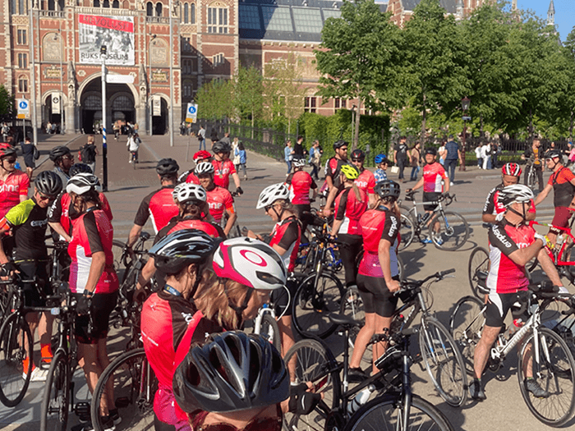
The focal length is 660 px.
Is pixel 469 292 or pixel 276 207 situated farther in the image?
pixel 469 292

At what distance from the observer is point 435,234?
12918 millimetres

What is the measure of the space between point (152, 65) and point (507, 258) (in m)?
69.6

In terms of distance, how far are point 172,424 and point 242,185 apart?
20637mm

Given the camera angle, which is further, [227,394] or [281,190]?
[281,190]

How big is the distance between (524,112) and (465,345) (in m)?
40.4

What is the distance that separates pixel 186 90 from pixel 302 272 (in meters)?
72.3

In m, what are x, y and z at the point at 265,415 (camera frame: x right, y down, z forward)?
(-0.06, 0.59, 1.93)

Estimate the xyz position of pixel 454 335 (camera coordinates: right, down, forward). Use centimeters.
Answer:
(175, 126, 688)

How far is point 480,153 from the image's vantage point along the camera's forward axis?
35273mm

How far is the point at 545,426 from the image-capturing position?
5.18 m

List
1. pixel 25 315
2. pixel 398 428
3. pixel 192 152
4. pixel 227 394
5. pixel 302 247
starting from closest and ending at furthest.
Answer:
1. pixel 227 394
2. pixel 398 428
3. pixel 25 315
4. pixel 302 247
5. pixel 192 152

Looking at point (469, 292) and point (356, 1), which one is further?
point (356, 1)

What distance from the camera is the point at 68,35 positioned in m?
69.2

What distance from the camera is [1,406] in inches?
215

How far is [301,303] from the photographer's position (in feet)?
26.4

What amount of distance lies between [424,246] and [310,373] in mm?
8530

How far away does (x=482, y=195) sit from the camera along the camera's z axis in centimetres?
2183

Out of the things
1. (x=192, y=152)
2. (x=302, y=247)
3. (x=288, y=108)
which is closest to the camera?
(x=302, y=247)

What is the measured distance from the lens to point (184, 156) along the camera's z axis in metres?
38.4

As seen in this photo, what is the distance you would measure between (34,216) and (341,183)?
17.7 ft

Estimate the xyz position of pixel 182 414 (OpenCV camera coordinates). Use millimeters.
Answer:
(-455, 868, 2871)

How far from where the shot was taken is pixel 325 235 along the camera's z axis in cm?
871
